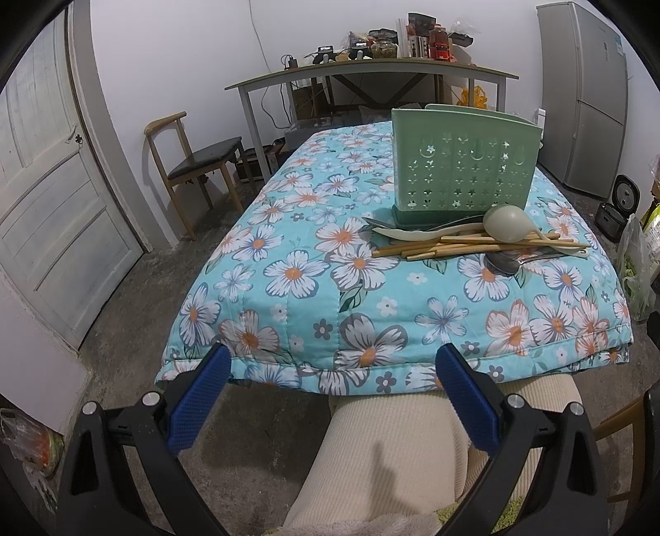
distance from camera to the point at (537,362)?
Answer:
About 0.162 m from the camera.
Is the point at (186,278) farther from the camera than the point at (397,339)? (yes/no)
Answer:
Yes
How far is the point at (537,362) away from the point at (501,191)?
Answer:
0.196 m or so.
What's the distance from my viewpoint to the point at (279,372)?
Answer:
Around 0.237 m.
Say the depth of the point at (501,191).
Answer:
0.240 m or so.
